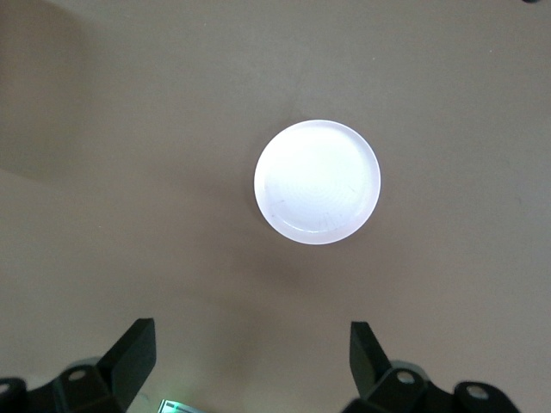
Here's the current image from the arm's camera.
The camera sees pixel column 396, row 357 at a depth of 569 mm.
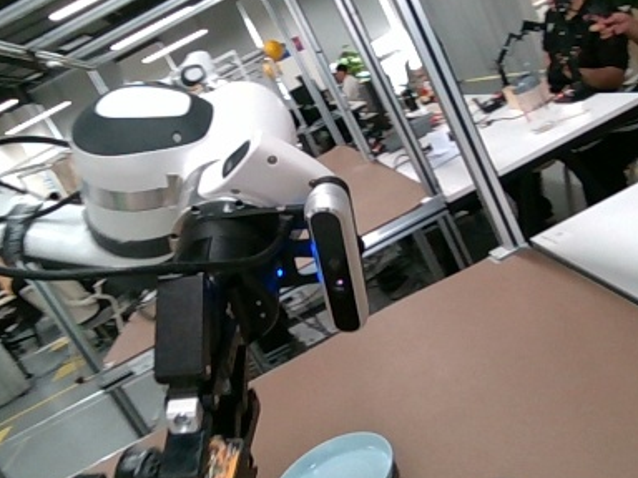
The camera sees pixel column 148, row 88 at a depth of 499 mm.
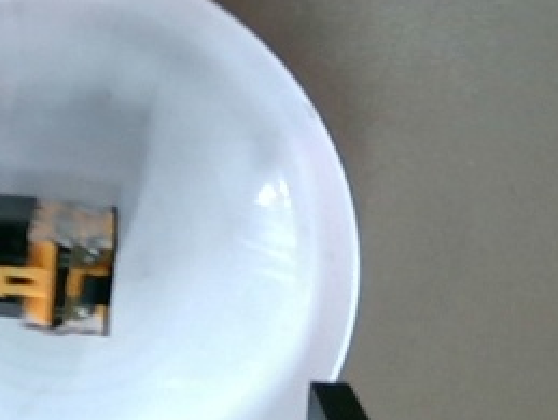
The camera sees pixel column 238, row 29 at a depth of 229 mm.
